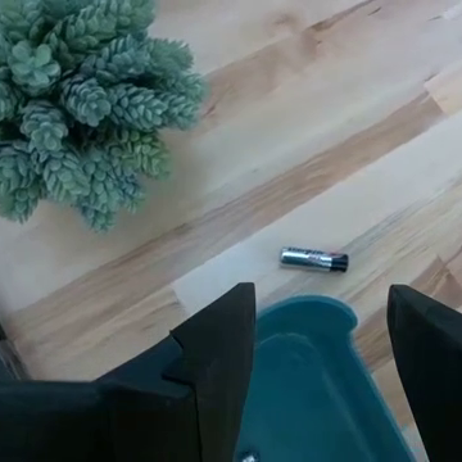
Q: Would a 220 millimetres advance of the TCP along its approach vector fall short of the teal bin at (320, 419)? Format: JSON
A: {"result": false}
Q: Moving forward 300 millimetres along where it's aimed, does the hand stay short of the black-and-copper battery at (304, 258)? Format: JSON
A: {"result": false}
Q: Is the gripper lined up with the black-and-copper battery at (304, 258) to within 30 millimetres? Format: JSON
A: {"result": false}
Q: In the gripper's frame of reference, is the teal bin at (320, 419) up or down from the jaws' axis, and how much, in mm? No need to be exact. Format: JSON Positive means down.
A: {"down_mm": 161}
